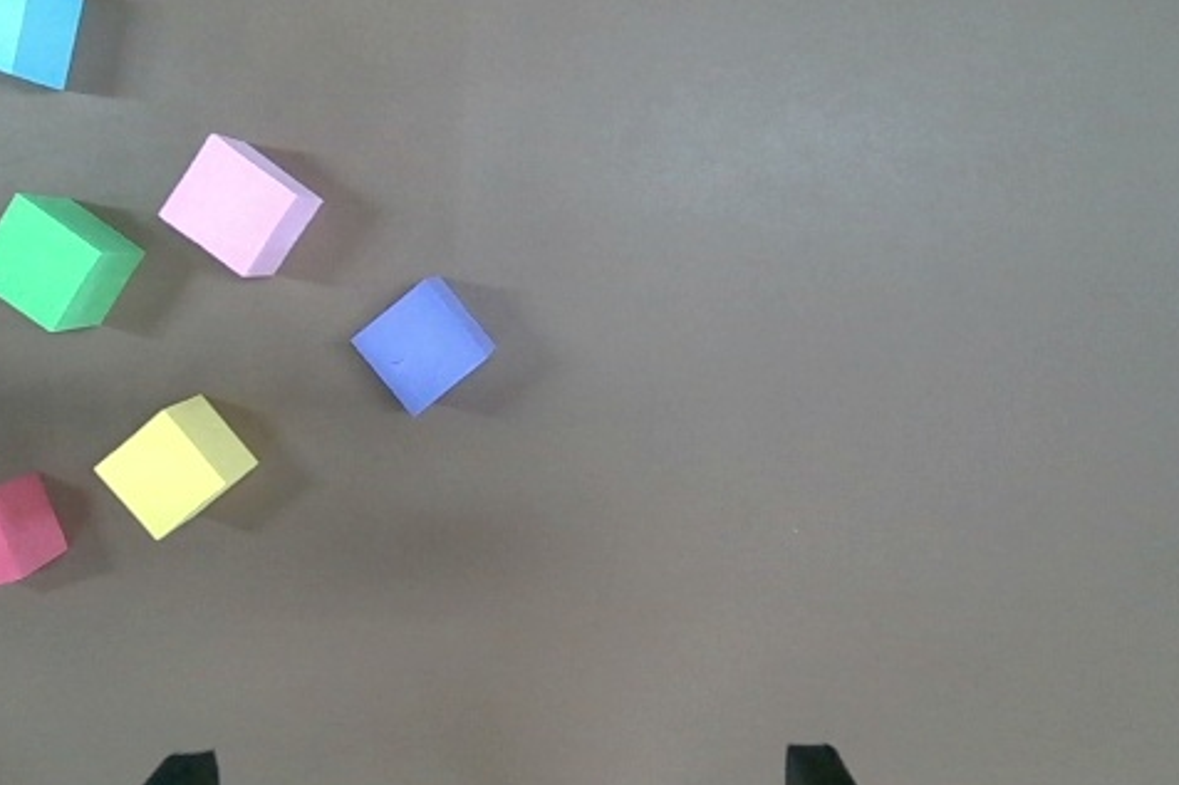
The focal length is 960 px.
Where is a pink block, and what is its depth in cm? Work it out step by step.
Position in the image: (234, 201)
Endpoints: (188, 169), (292, 244)
Size in pixels = sqrt((292 - 188)^2 + (244 - 169)^2) = 128 px
True size: about 7.3 cm
Depth = focal length * true size / size in pixels = 960 * 7.3 / 128 = 54.8 cm
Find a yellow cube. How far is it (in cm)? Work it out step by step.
Position in the image: (184, 459)
Endpoints: (126, 506), (226, 424)
Size in pixels = sqrt((226 - 126)^2 + (506 - 424)^2) = 129 px
True size: about 7.8 cm
Depth = focal length * true size / size in pixels = 960 * 7.8 / 129 = 58.0 cm
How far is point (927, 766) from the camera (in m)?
0.681
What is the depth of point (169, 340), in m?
0.637
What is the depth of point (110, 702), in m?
0.684
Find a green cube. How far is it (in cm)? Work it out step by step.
Position in the image: (53, 261)
Endpoints: (23, 311), (89, 213)
Size in pixels = sqrt((89 - 23)^2 + (311 - 213)^2) = 118 px
True size: about 7.3 cm
Depth = focal length * true size / size in pixels = 960 * 7.3 / 118 = 59.4 cm
